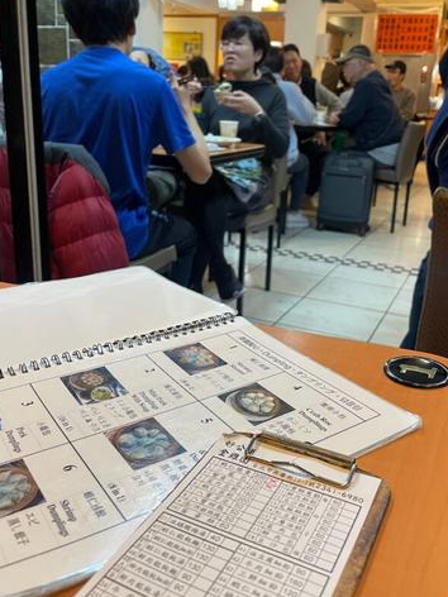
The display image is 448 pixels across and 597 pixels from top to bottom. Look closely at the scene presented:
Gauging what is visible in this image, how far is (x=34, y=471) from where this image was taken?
0.45 m

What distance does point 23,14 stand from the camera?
3.70 feet

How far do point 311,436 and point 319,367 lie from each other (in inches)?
5.3

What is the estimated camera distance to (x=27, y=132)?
47.7 inches

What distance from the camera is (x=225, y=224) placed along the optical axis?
2.64 meters

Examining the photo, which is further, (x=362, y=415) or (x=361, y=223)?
(x=361, y=223)

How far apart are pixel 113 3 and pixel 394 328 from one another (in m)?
1.76

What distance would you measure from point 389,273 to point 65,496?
10.8ft

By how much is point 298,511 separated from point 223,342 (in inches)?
10.8

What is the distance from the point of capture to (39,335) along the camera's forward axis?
668 mm

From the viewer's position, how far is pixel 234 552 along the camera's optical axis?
0.39 metres

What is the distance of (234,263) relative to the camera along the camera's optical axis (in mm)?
3577

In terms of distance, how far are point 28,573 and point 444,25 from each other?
36.8 feet

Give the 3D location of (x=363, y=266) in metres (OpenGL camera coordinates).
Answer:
(0.84, 0.19, -3.68)

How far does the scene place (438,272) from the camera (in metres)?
1.26

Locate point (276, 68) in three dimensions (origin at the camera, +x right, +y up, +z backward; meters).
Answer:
(0.40, 1.74, -4.67)

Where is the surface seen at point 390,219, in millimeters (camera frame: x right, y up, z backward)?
(1337, 635, -4945)

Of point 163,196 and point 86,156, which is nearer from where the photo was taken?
point 86,156

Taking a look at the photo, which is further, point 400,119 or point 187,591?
point 400,119

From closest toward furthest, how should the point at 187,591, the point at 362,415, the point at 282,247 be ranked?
the point at 187,591 < the point at 362,415 < the point at 282,247

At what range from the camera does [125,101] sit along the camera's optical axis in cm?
175

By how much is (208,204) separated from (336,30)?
29.8ft

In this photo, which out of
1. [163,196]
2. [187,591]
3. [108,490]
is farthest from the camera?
[163,196]
